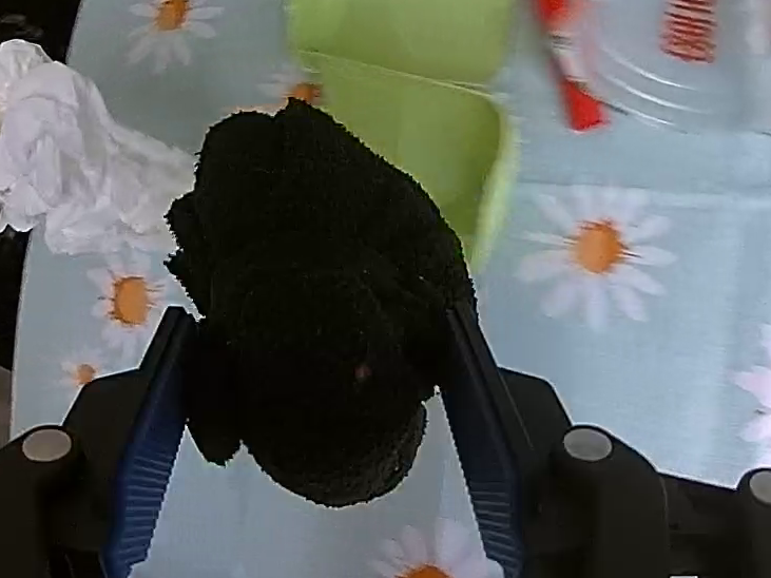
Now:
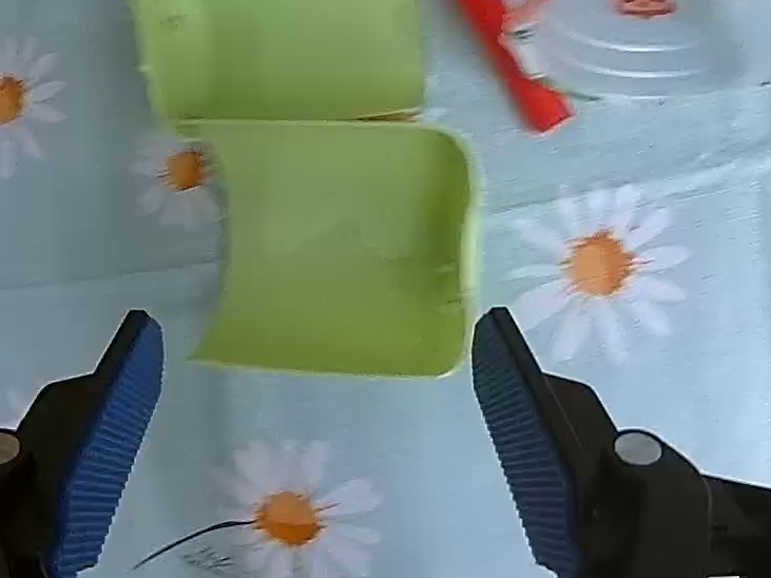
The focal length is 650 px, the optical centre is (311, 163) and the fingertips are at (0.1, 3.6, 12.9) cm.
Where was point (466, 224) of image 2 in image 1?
[495, 186]
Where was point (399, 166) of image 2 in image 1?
[459, 127]
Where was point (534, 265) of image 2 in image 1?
[545, 233]
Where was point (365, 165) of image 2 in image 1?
[435, 120]
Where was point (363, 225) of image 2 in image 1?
[426, 167]
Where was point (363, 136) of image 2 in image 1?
[436, 96]
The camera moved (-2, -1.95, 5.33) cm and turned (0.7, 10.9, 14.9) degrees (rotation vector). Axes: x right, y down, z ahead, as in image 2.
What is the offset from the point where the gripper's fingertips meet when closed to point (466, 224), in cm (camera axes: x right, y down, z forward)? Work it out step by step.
Match in image 1: (495, 186)
Lens distortion: small
With the camera's turn undone = (495, 186) rotated by (-0.7, -10.9, -14.9) degrees = (369, 162)
Shift in x = 369 - 466 = -97 px
Pixels from centre = 369 - 311 = 58 px
Depth = (focal length * move right - pixels from centre * move ahead) / shift = (650 * (-2) - 58 * 5.33) / (-97) = (-1300 - 309.14) / (-97) = -1609.14 / (-97) = 16.6 cm
Right of the camera = (x - centre x) * depth / focal length = (466 - 311) * 16.6 / 650 = 4.0 cm
Down from the camera = (y - centre y) * depth / focal length = (224 - 163) * 16.6 / 650 = 1.6 cm
Offset = (right, down, depth) - fingertips = (4.0, 1.6, 16.6) - (0.1, 3.6, 12.9) = (3.9, -2.0, 3.7) cm
Is that point where the fingertips would close? no
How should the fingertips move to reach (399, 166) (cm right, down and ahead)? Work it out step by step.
Match in image 1: (459, 127)
Lens distortion: small
With the camera's turn undone = (459, 127) rotated by (-0.7, -10.9, -14.9) degrees = (321, 115)
Shift in x = 321 - 399 = -78 px
Pixels from centre = 321 - 311 = 10 px
Depth = (focal length * move right - pixels from centre * move ahead) / shift = (650 * (-2) - 10 * 5.33) / (-78) = (-1300 - 53.3) / (-78) = -1353.3 / (-78) = 17.3 cm
Right of the camera = (x - centre x) * depth / focal length = (399 - 311) * 17.3 / 650 = 2.3 cm
Down from the camera = (y - centre y) * depth / focal length = (166 - 163) * 17.3 / 650 = 0.1 cm
Offset = (right, down, depth) - fingertips = (2.3, 0.1, 17.3) - (0.1, 3.6, 12.9) = (2.2, -3.5, 4.4) cm
Is that point where the fingertips would close? no
